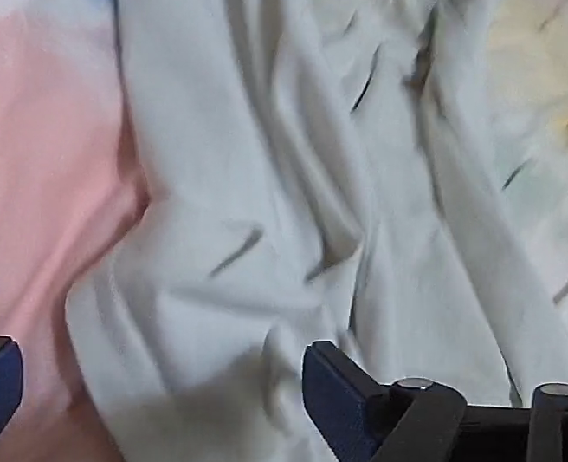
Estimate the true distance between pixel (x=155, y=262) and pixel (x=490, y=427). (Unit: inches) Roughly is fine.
4
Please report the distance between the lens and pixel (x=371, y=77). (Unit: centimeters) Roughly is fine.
28
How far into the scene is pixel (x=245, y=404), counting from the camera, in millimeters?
178
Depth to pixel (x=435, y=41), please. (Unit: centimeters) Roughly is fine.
33
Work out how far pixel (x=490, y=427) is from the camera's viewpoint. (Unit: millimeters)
96
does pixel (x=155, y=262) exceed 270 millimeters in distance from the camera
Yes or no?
No.
